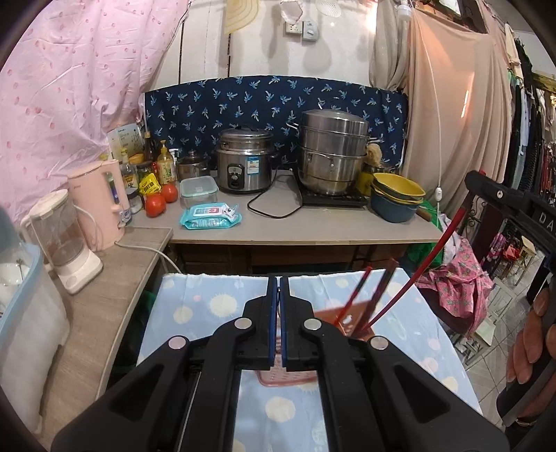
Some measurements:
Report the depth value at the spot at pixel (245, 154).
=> It's 79.3 cm away.
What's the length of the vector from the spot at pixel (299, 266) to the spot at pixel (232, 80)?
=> It's about 92.8 cm.
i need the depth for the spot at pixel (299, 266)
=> Around 85.0 cm.
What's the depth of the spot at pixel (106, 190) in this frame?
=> Its depth is about 45.7 cm.
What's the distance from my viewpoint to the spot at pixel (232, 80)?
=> 85.5 cm from the camera.
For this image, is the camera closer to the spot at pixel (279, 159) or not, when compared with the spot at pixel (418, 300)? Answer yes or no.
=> No
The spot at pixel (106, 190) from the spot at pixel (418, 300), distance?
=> Estimated: 92.7 cm.
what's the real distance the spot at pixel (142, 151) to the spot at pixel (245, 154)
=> Around 62.9 cm.
